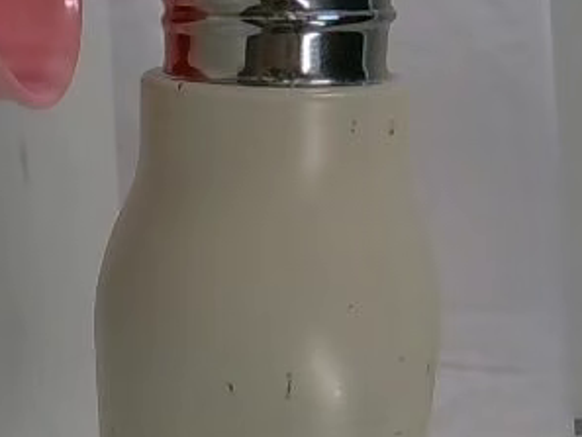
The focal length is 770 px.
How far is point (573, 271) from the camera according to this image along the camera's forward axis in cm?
78.7

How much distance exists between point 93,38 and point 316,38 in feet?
1.307

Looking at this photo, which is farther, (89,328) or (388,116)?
(89,328)

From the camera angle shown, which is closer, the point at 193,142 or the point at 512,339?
the point at 193,142

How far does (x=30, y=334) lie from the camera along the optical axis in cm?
34.6

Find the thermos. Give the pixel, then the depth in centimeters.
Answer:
(271, 351), 13.2 centimeters

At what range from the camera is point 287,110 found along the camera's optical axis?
127 millimetres

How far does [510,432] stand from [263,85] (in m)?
0.487

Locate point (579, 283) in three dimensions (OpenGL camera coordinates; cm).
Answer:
(28.4, -6.5, -78.6)

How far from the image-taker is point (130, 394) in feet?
0.464

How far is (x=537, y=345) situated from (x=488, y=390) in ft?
0.154

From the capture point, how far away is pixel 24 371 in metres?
0.337

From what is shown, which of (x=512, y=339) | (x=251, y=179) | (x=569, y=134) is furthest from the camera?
(x=569, y=134)

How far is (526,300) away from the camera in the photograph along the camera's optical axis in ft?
1.837

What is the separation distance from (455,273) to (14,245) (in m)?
0.331

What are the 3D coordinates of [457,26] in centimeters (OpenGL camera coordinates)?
(11.8, 13.7, -57.4)

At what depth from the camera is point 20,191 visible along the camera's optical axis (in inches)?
13.85

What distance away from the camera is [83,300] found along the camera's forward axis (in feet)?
1.411
